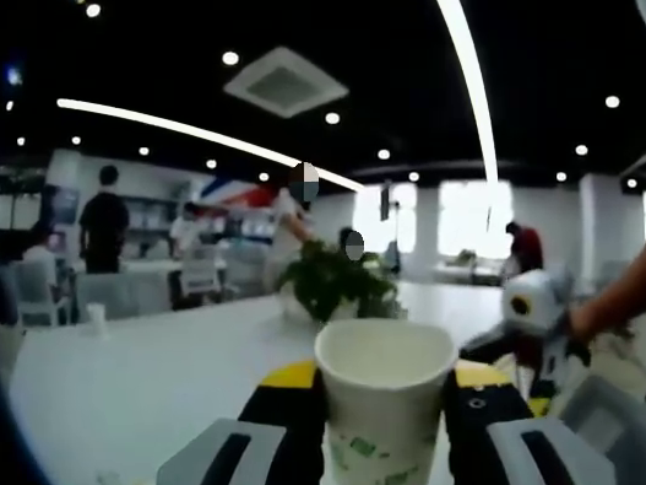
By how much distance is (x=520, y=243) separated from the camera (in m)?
2.755

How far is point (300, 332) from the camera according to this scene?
2.817ft

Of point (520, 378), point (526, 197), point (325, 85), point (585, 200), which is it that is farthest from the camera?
point (526, 197)

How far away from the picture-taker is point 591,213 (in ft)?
9.678

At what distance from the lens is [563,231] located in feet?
12.483

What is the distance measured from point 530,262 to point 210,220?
21.888ft

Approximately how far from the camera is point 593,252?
2897mm

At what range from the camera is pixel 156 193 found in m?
5.213

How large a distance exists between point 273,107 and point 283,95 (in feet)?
1.011

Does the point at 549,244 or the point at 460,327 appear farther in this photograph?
the point at 549,244

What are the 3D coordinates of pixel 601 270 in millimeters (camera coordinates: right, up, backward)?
(4864, -458, -2630)

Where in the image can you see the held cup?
(384,405)

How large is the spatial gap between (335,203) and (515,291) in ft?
23.643

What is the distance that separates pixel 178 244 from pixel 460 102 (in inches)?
246.79

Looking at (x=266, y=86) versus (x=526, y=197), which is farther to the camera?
(x=526, y=197)

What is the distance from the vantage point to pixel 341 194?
23.764 feet

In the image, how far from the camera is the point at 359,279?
86.4 cm

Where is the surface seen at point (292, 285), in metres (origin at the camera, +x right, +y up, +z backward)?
(-0.118, -0.160, -0.980)
